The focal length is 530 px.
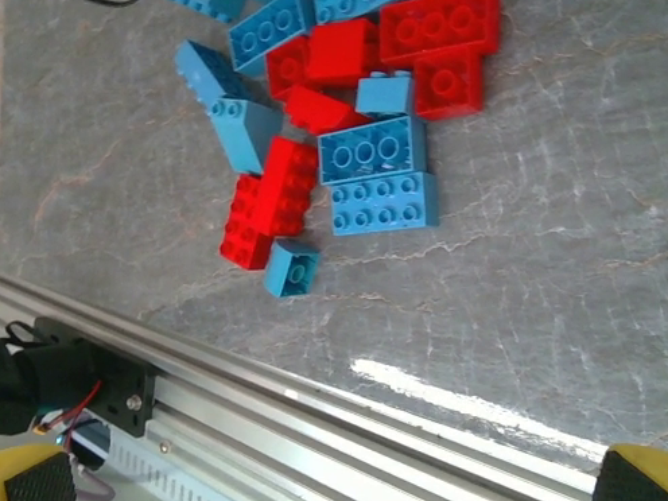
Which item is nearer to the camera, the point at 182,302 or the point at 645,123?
the point at 645,123

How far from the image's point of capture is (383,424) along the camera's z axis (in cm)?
33.9

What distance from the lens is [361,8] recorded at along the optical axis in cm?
32.3

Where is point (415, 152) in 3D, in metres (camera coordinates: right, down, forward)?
(0.046, -0.056, 0.303)

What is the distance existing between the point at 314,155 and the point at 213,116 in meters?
0.078

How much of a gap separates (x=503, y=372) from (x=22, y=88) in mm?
597

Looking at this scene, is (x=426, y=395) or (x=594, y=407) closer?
(x=594, y=407)

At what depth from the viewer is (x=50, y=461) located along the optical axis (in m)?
0.085

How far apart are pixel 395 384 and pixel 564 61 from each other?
8.21 inches

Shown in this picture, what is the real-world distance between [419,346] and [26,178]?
50.3 cm

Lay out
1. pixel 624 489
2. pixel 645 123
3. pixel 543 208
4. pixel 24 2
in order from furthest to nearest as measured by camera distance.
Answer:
pixel 24 2
pixel 543 208
pixel 645 123
pixel 624 489

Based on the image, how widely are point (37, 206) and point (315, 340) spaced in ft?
1.303

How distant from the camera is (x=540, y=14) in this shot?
0.928ft

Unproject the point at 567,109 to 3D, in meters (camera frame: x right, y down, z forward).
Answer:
(0.121, -0.073, 0.275)

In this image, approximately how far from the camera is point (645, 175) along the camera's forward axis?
0.838 feet

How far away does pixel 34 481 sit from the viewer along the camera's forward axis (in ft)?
0.264

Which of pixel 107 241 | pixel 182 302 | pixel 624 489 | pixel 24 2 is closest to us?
pixel 624 489

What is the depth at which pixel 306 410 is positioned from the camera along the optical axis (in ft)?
1.229

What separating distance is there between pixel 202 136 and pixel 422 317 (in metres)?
0.235

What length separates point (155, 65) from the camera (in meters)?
0.462

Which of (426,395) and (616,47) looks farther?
(426,395)

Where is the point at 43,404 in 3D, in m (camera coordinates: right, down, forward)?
(-0.253, 0.135, 0.450)

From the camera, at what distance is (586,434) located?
0.884 ft
